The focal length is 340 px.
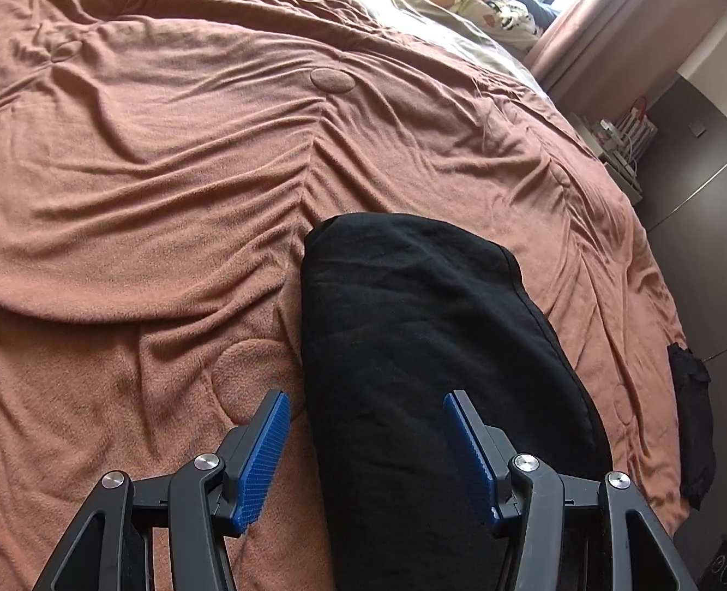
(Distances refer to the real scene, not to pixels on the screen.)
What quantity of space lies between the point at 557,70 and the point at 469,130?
128.3 cm

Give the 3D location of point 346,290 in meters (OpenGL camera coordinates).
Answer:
(-0.009, 0.003, -0.178)

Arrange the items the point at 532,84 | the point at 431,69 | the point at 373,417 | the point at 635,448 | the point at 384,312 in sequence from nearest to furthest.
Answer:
1. the point at 373,417
2. the point at 384,312
3. the point at 635,448
4. the point at 431,69
5. the point at 532,84

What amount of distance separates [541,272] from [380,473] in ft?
0.97

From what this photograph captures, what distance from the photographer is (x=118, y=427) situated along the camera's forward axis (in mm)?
122

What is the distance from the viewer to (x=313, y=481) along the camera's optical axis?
0.15 meters

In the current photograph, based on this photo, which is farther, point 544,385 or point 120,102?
point 120,102

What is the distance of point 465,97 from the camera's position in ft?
1.39

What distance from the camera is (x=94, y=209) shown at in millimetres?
172

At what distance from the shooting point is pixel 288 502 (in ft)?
0.46

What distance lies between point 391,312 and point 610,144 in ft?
5.35

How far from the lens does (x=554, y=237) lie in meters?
0.39

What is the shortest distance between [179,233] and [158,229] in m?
0.02

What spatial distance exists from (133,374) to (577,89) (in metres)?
1.84

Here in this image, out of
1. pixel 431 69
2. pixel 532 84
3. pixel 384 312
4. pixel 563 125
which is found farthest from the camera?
pixel 532 84

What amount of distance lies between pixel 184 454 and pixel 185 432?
0.01 m

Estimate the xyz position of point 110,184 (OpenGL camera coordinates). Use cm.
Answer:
(-18.8, 8.5, -18.9)

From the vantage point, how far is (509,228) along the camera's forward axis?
349 mm

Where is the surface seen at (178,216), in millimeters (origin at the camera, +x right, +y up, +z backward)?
(-125, 54, -199)

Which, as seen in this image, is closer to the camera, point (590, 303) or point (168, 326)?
point (168, 326)

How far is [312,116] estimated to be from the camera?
1.042 feet

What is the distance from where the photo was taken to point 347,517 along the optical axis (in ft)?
0.41

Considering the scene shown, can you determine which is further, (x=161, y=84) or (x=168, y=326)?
(x=161, y=84)
